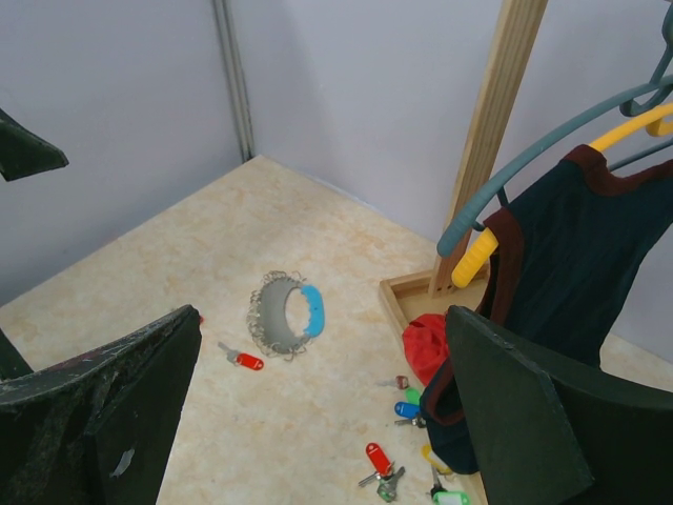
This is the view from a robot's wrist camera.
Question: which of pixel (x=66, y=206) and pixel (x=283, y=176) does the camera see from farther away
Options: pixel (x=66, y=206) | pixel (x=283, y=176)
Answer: pixel (x=283, y=176)

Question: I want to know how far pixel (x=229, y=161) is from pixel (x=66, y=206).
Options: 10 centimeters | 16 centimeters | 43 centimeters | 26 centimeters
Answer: 43 centimeters

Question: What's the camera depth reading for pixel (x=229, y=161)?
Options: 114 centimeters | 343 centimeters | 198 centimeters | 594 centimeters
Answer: 114 centimeters

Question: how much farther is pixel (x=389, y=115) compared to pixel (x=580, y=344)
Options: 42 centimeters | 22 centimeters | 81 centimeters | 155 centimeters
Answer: 22 centimeters

